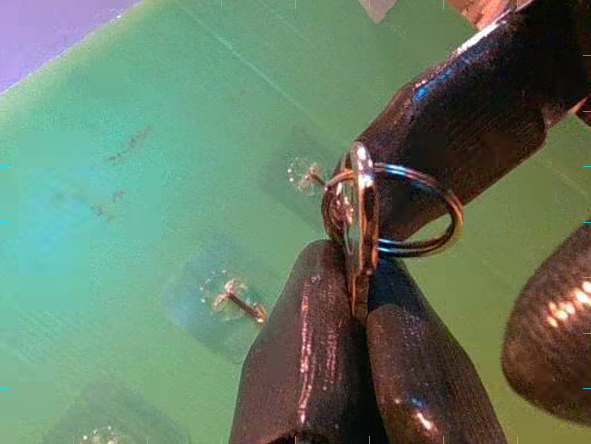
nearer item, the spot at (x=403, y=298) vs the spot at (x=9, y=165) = spot at (x=403, y=298)
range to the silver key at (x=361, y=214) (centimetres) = 6.7
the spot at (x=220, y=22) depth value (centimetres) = 31.2
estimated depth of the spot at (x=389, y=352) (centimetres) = 6.1
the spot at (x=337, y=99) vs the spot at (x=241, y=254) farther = spot at (x=337, y=99)
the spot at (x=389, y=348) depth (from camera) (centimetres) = 6.2
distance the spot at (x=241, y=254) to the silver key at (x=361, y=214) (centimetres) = 19.4
